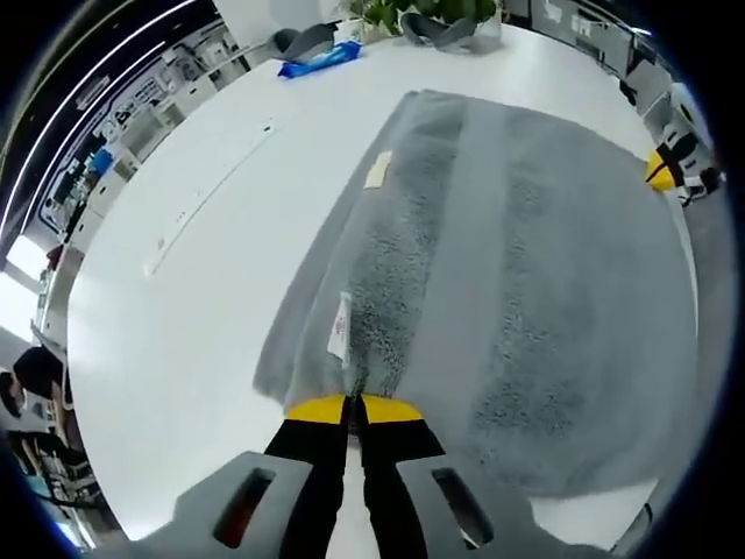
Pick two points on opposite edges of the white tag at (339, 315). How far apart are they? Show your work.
Real span ≈ 3.4 cm
Endpoints: (338, 356), (340, 293)
Span in pixels = sqrt((340 - 338)^2 + (356 - 293)^2) = 63 px
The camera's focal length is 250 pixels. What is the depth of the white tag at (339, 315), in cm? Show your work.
Distance = focal length * real span / span in pixels = 250 * 3.4 / 63 = 13.5 cm
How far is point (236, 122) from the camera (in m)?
0.31
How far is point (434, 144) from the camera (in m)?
0.17
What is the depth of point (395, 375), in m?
0.11
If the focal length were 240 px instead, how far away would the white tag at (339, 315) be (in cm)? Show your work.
Distance = focal length * real span / span in pixels = 240 * 3.4 / 63 = 13.0 cm
